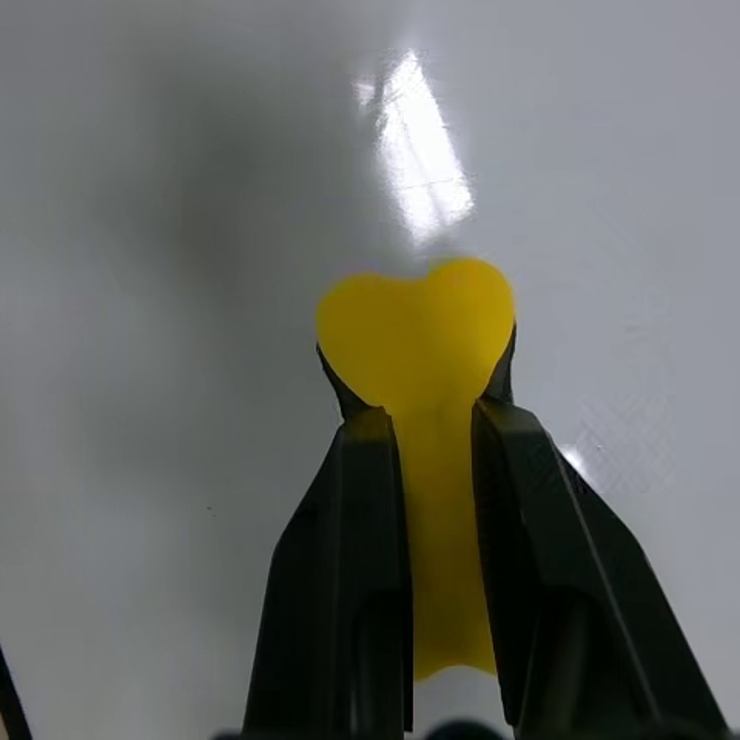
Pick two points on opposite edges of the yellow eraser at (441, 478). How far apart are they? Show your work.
Real size ≈ 6.3 cm
Endpoints: (409, 279), (472, 667)
Size in the image = √((472 - 409)² + (667 - 279)²) = 393 px
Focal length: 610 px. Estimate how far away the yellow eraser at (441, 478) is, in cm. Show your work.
Depth = focal length × real size / size in the image = 610 × 6.3 / 393 = 9.8 cm
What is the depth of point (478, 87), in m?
0.12
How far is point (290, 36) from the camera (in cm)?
11.7
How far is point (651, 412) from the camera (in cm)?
12.0
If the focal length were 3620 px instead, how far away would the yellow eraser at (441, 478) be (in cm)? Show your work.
Depth = focal length × real size / size in the image = 3620 × 6.3 / 393 = 58.0 cm
